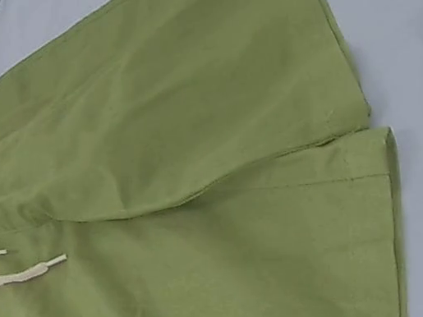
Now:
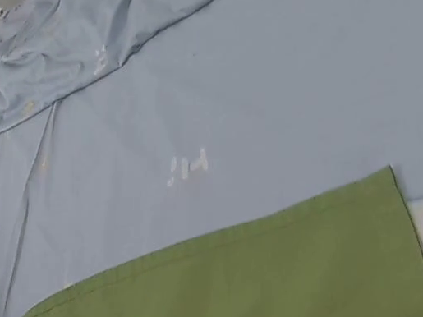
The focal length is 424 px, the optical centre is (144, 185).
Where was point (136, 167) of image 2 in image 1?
out of view
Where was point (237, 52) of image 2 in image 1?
out of view
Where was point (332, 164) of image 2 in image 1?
out of view
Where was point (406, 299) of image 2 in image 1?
out of view
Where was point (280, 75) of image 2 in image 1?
out of view
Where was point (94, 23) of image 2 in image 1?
out of view
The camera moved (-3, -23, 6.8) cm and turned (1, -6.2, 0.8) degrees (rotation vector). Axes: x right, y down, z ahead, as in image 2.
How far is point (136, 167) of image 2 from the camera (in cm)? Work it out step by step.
In image 1: out of view, so can't triangulate
Depth by eye ≈ 46.9 cm
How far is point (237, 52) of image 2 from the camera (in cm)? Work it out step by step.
In image 1: out of view, so can't triangulate
Depth by eye ≈ 42.1 cm
